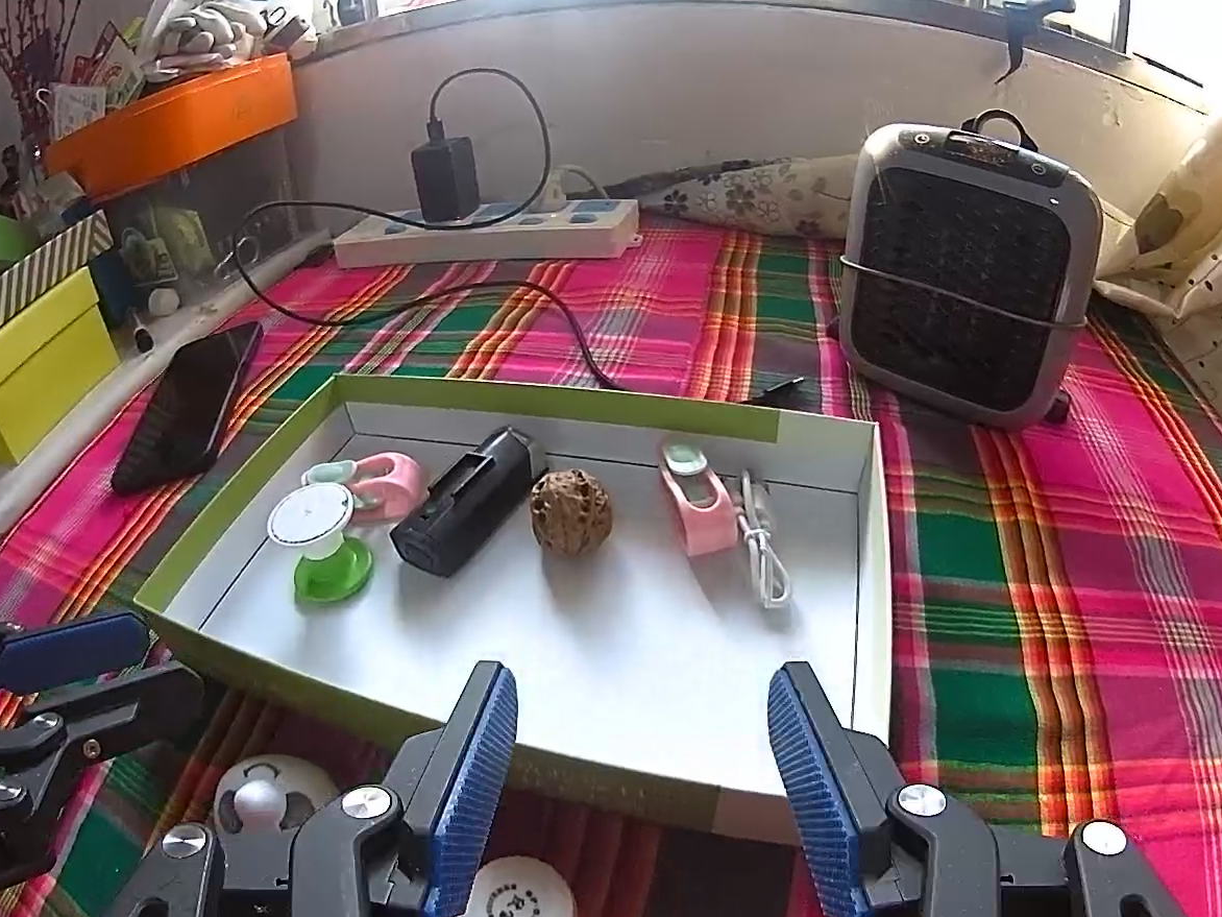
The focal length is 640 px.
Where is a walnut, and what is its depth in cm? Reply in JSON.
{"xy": [568, 501], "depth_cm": 21.5}
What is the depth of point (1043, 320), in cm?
22.5
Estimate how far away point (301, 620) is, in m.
0.212
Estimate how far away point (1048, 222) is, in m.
0.201
